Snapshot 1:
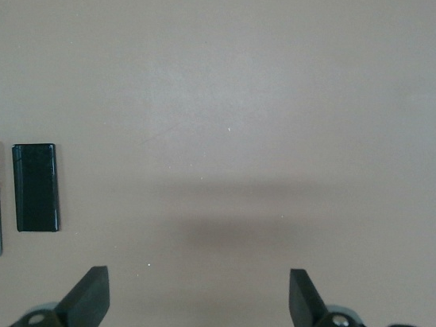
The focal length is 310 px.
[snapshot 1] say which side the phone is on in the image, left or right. left
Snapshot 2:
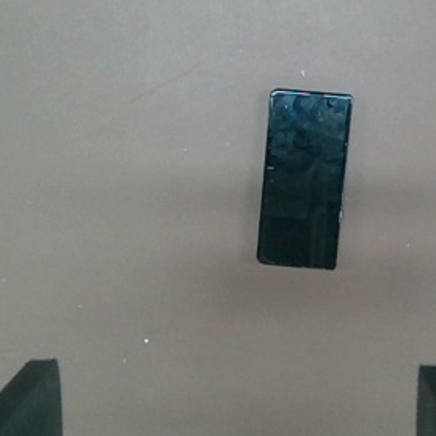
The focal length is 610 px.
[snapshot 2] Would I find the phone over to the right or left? right
